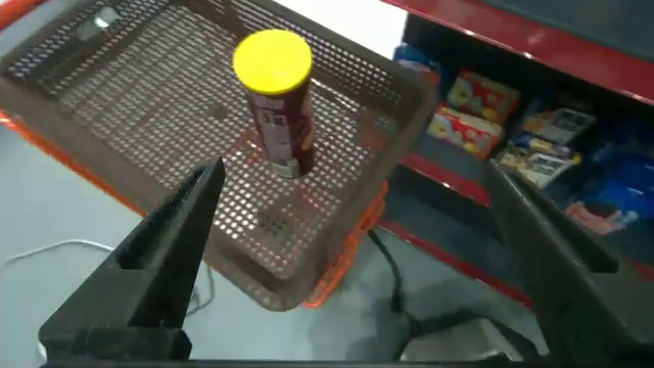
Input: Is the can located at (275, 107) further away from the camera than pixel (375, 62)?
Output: No.
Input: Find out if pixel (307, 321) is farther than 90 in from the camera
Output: No.
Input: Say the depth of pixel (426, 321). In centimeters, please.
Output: ~104.8 cm.
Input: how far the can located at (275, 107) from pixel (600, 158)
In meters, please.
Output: ~0.726 m.
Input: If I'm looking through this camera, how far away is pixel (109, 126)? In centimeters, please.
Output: ~51.8 cm.
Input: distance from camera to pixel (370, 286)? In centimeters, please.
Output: ~107.4 cm.
